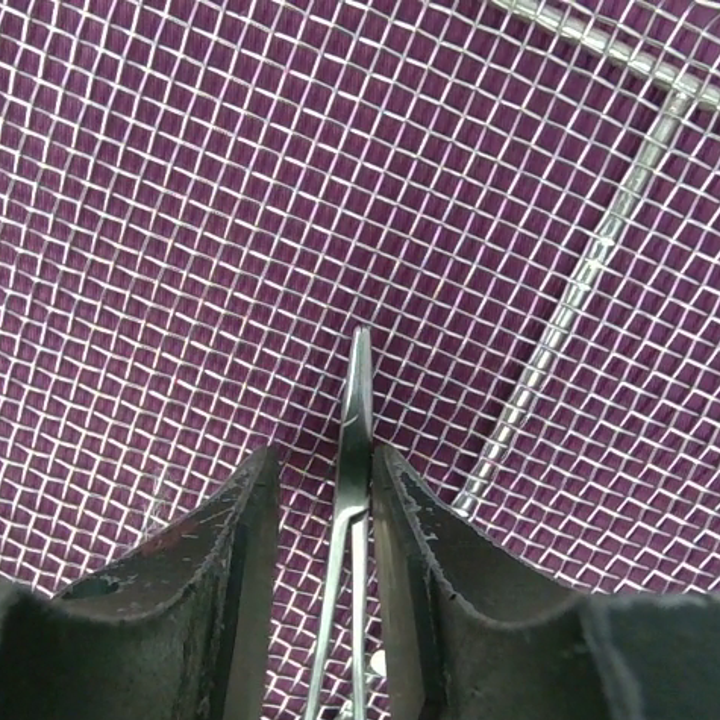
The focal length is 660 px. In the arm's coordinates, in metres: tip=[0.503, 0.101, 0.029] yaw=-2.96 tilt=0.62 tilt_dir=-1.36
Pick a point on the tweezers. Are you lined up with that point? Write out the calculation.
Tweezers: pixel (355, 417)
Going straight down, the gripper lands at: (327, 453)
Offset right in the image ≈ 0.006 m
Offset up in the image ≈ 0.011 m
Image right, in the arm's axes = (cos(yaw), sin(yaw)) = (cos(-2.96), sin(-2.96)) = (-0.984, -0.181)
Image up, in the arm's axes = (-sin(yaw), cos(yaw)) = (0.181, -0.984)
Move = offset right * image right + offset up * image up = 0.006 * (-0.984, -0.181) + 0.011 * (0.181, -0.984) = (-0.004, -0.012) m
Target = tip + move = (0.503, 0.101) + (-0.004, -0.012) = (0.499, 0.089) m
Length of the move = sqrt((-0.004)^2 + (-0.012)^2) = 0.013 m
Lined up (within 0.02 m)? 0.013 < 0.02, so yes
